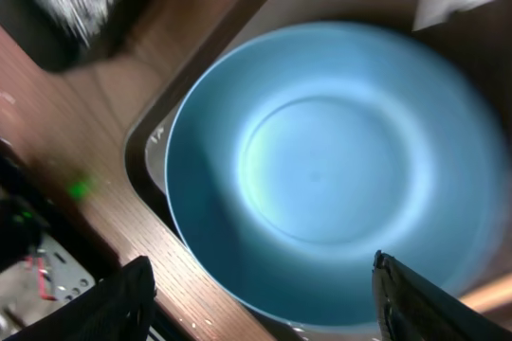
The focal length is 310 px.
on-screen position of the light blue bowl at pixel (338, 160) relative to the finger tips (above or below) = above
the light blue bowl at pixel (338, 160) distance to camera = 22.8 centimetres
